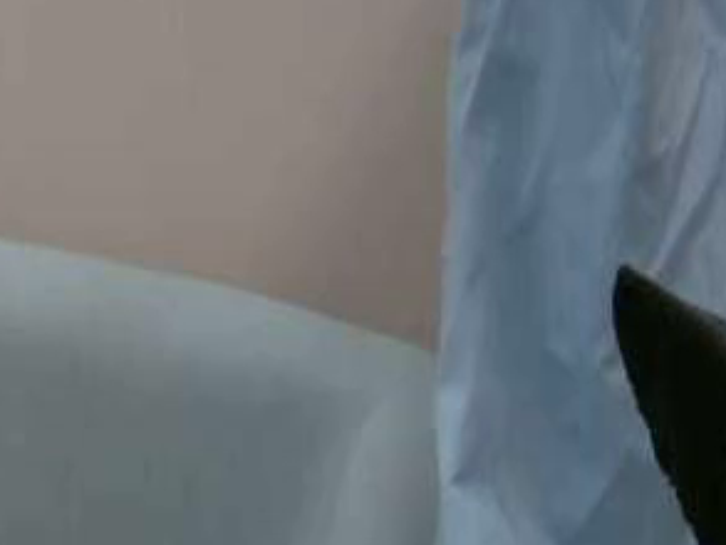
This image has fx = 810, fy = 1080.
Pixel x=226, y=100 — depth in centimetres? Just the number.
69

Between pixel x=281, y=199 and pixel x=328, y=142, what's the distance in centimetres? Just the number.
5

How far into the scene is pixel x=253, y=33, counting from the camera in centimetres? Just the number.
69

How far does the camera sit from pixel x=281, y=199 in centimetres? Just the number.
70

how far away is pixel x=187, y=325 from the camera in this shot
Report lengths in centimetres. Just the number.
65

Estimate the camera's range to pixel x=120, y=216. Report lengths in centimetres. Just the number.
68

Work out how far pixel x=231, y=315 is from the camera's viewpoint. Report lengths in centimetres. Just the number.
67

